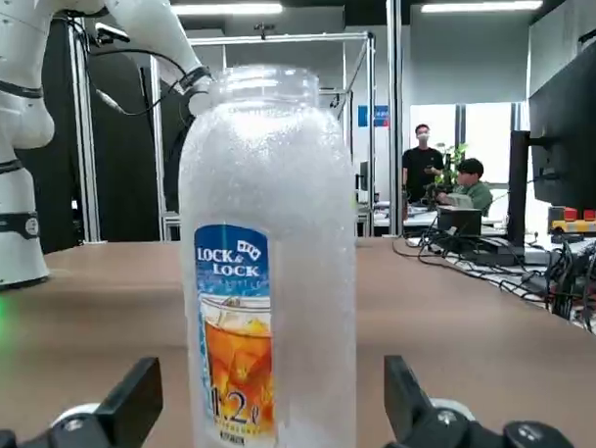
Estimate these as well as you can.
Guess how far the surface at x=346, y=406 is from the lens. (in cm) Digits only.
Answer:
19.4
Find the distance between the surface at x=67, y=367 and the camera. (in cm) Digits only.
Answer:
40.2
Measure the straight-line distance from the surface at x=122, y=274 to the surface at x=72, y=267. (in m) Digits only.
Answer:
0.195
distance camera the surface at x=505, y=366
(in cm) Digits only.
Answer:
39.3
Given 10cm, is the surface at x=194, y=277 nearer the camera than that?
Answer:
no
